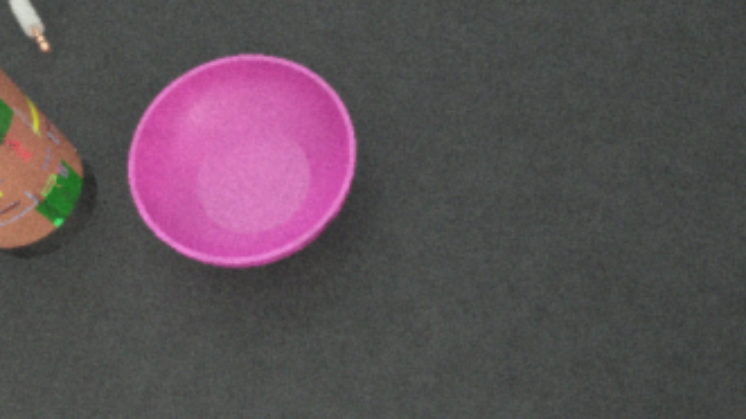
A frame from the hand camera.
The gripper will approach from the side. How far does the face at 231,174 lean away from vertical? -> 90°.
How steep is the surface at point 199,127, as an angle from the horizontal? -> 38°.
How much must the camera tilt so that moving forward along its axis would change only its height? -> 21°.
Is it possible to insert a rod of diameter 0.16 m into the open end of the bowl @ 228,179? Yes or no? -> No.
